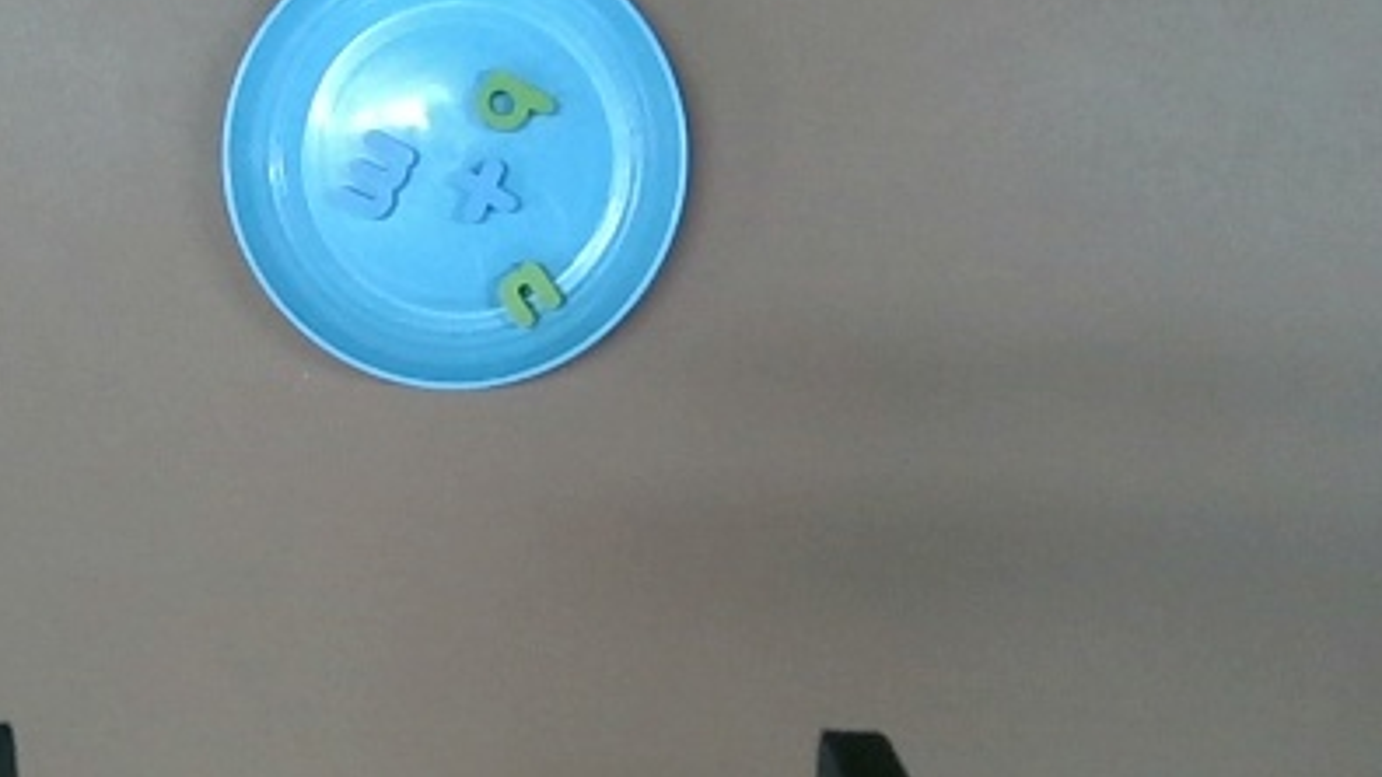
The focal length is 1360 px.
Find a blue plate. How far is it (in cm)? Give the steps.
Location: (456, 120)
Endpoints: (225, 155), (687, 155)
Size in the image = 687 - 225 = 462 px
True size ≈ 19.9 cm
Distance from the camera = focal length × true size / size in the image = 1360 × 19.9 / 462 = 58.6 cm
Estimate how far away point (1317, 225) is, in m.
0.608
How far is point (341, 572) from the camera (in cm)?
62.3
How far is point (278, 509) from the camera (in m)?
0.620
